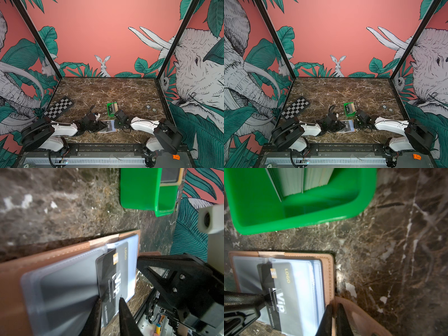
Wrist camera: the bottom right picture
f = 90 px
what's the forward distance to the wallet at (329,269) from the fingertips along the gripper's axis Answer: ~1.2 cm
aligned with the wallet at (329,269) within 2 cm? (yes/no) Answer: no
